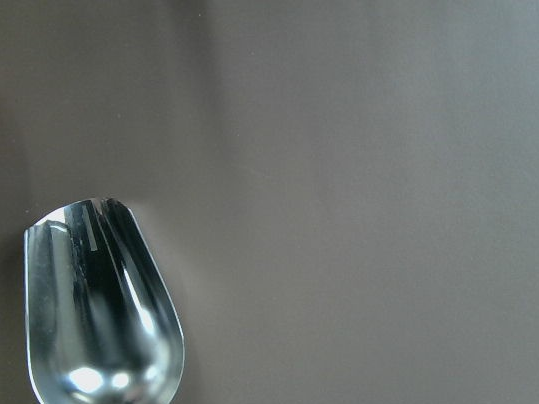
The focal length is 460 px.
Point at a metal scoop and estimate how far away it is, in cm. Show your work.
Pixel: (105, 339)
Edges: (27, 341), (182, 338)
Size in the image = sqrt((182 - 27)^2 + (341 - 338)^2) = 155 px
True size: about 9.6 cm
Distance from the camera = focal length * true size / size in the image = 460 * 9.6 / 155 = 28.5 cm
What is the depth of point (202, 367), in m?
0.33
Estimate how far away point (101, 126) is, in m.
0.30
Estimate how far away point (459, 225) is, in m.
0.32
